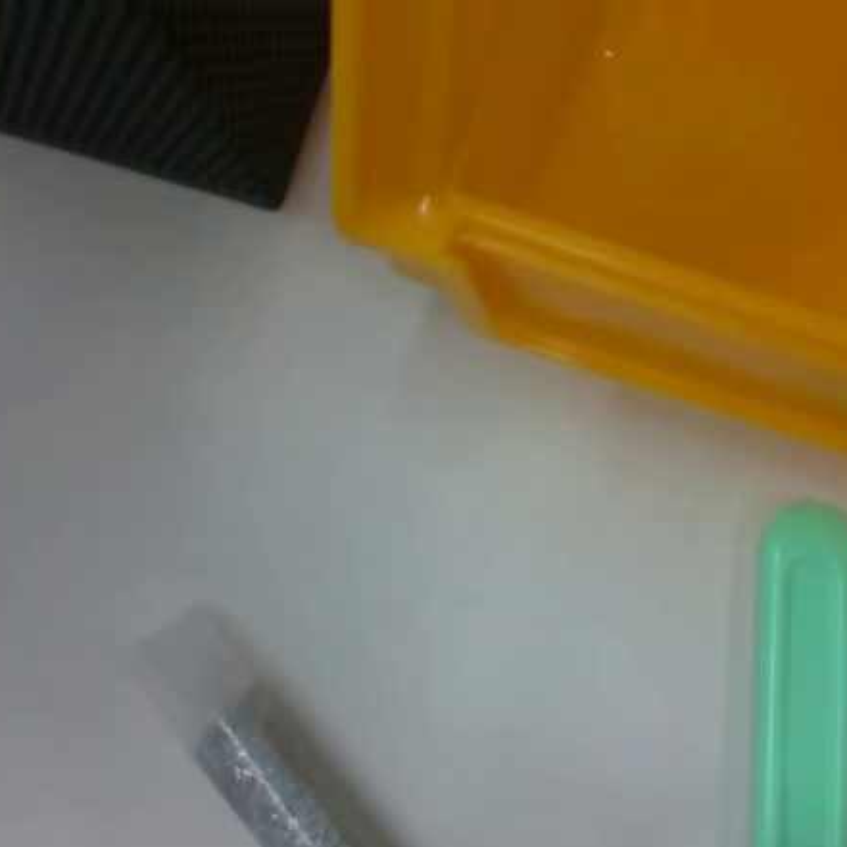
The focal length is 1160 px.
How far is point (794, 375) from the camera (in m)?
0.156
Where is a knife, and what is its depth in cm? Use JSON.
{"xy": [809, 709], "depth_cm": 18.9}
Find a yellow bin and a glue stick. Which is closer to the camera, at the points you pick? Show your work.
Yellow bin: pixel (692, 325), depth: about 14.6 cm
Glue stick: pixel (298, 819), depth: about 18.7 cm
Depths: 14.6 < 18.7
Answer: yellow bin
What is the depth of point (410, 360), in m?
0.201
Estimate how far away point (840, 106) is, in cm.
20.2
